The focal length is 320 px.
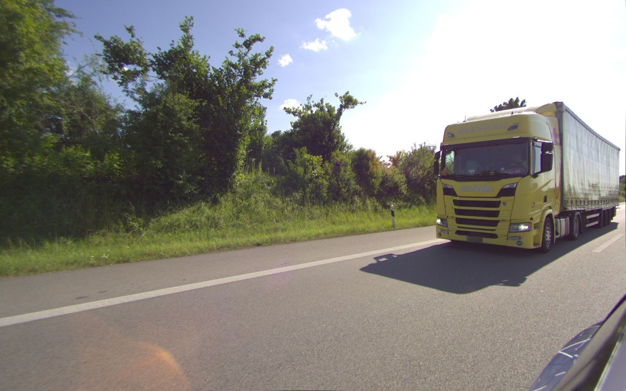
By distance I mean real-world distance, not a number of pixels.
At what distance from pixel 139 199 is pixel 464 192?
10353 mm

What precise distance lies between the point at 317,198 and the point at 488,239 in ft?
29.3

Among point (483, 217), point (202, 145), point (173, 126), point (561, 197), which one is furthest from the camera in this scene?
point (202, 145)

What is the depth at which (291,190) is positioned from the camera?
16002 mm

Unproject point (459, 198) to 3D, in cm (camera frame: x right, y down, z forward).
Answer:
(415, 19, 892)

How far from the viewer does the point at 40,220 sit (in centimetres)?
894

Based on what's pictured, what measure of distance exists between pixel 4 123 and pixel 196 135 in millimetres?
5581

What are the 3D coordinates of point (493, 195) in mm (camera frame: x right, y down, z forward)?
(4672, 85, 8170)

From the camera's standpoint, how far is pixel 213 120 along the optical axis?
1241cm

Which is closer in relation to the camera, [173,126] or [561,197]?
[561,197]

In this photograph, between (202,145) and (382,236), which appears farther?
(202,145)

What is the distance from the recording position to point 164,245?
9.39 metres

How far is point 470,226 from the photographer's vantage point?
341 inches

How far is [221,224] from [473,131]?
8.62 metres

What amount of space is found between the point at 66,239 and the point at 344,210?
11.5 metres

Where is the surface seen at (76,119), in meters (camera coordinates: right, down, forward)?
(-9.66, -2.90, 13.49)

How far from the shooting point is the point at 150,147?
36.2 feet

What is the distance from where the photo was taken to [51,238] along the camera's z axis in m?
8.60

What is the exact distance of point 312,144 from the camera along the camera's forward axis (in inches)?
840

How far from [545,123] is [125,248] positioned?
35.5 ft

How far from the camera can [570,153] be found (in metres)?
9.53

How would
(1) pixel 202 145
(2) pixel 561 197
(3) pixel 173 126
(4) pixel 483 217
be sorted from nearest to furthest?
1. (4) pixel 483 217
2. (2) pixel 561 197
3. (3) pixel 173 126
4. (1) pixel 202 145

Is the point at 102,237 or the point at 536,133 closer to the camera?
the point at 536,133
